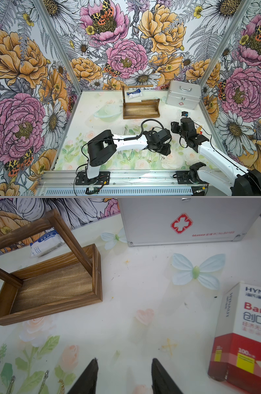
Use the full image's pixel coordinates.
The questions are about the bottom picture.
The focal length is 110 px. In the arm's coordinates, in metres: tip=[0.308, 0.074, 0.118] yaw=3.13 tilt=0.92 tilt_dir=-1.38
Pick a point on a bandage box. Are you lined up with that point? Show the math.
Bandage box: pixel (249, 333)
Going straight down, the gripper lands at: (141, 359)
Gap right in the image ≈ 0.144 m
Gap up in the image ≈ 0.031 m
Image right, in the arm's axes = (cos(yaw), sin(yaw)) = (cos(3.13), sin(3.13)) = (-1.000, 0.012)
Image up, in the arm's axes = (-sin(yaw), cos(yaw)) = (-0.012, -1.000)
Move = gap right × image right + gap up × image up = 0.144 × (-1.000, 0.012) + 0.031 × (-0.012, -1.000) = (-0.144, -0.029) m
Goal = tip + move = (0.308, 0.074) + (-0.144, -0.029) = (0.164, 0.045) m
Length of the move = √((-0.144)² + (-0.029)²) = 0.147 m
Lined up (within 0.02 m)? 0.147 ≥ 0.02, so no
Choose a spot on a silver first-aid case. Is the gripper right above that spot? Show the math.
Silver first-aid case: pixel (182, 220)
Going straight down, the gripper lands at: (141, 359)
Gap right in the image ≈ 0.104 m
Gap up in the image ≈ 0.244 m
Image right, in the arm's axes = (cos(yaw), sin(yaw)) = (cos(3.13), sin(3.13)) = (-1.000, 0.012)
Image up, in the arm's axes = (-sin(yaw), cos(yaw)) = (-0.012, -1.000)
Move = gap right × image right + gap up × image up = 0.104 × (-1.000, 0.012) + 0.244 × (-0.012, -1.000) = (-0.107, -0.243) m
Goal = tip + move = (0.308, 0.074) + (-0.107, -0.243) = (0.201, -0.169) m
Length of the move = √((-0.107)² + (-0.243)²) = 0.266 m
Lined up (within 0.02 m)? 0.266 ≥ 0.02, so no
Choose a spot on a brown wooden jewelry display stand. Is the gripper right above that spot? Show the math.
Brown wooden jewelry display stand: pixel (52, 286)
Going straight down, the gripper lands at: (141, 359)
Gap right in the image ≈ -0.252 m
Gap up in the image ≈ 0.175 m
Image right, in the arm's axes = (cos(yaw), sin(yaw)) = (cos(3.13), sin(3.13)) = (-1.000, 0.012)
Image up, in the arm's axes = (-sin(yaw), cos(yaw)) = (-0.012, -1.000)
Move = gap right × image right + gap up × image up = -0.252 × (-1.000, 0.012) + 0.175 × (-0.012, -1.000) = (0.250, -0.178) m
Goal = tip + move = (0.308, 0.074) + (0.250, -0.178) = (0.558, -0.104) m
Length of the move = √(0.250² + (-0.178)²) = 0.307 m
Lined up (within 0.02 m)? 0.307 ≥ 0.02, so no
